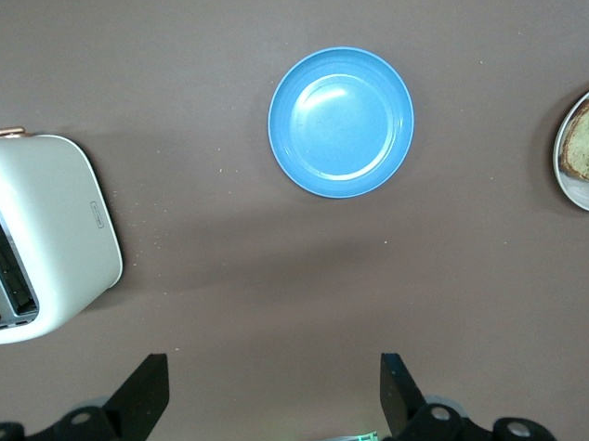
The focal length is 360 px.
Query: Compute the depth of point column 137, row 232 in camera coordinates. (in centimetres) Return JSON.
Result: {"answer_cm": 53.6}
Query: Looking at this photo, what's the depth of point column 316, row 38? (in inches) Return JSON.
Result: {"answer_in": 18.9}
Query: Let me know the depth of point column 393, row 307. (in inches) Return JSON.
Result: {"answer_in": 22.8}
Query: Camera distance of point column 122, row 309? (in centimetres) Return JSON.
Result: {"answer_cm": 56.6}
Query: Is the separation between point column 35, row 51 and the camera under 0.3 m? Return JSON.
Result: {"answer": false}
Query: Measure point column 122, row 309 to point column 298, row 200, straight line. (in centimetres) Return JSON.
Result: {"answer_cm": 32.8}
